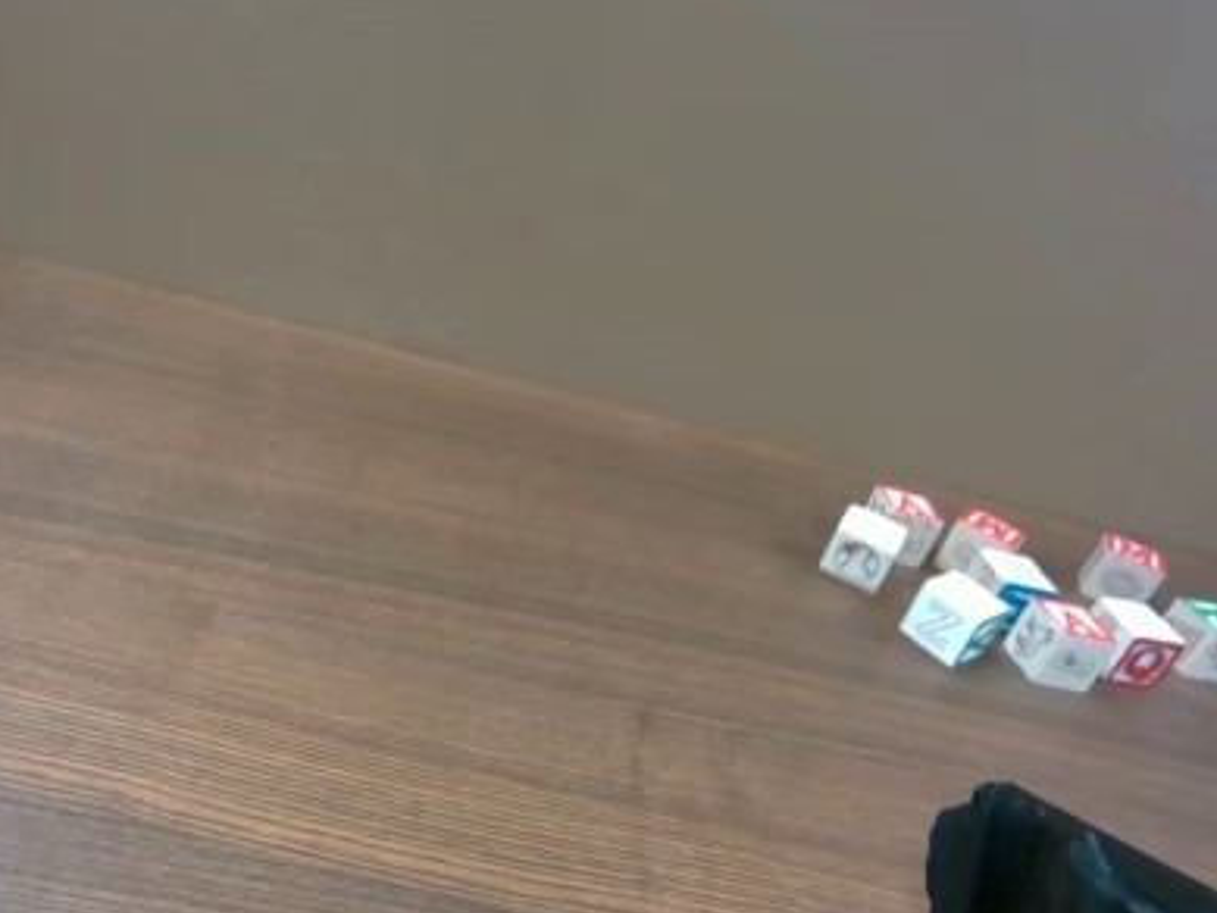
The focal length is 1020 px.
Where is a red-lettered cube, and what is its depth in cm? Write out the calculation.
Position in the image: (1146, 639)
Opposite edges: (1133, 602), (1150, 685)
Size in the image = sqrt((1150 - 1133)^2 + (685 - 602)^2) = 85 px
Real size ≈ 4.0 cm
Distance = focal length * real size / size in the image = 1020 * 4.0 / 85 = 48.0 cm
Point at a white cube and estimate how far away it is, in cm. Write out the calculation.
Position in the image: (952, 620)
Opposite edges: (921, 594), (989, 644)
Size in the image = sqrt((989 - 921)^2 + (644 - 594)^2) = 84 px
Real size ≈ 3.8 cm
Distance = focal length * real size / size in the image = 1020 * 3.8 / 84 = 46.1 cm
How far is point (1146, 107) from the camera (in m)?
0.529
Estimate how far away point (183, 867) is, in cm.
28.3
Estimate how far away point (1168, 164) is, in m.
0.543
